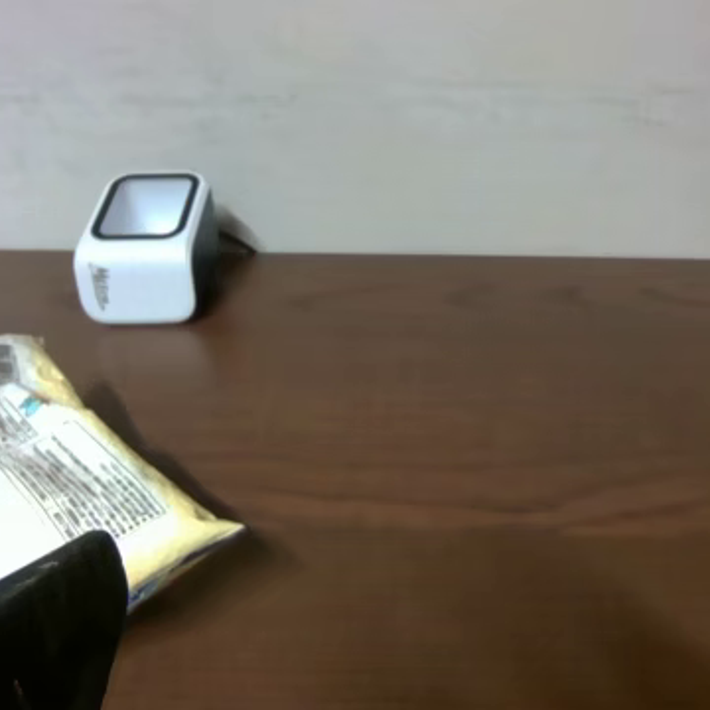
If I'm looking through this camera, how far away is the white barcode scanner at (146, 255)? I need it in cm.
46.7 cm

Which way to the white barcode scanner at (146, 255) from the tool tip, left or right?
left

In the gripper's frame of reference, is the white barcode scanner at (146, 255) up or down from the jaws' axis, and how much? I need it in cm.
down by 5.8 cm

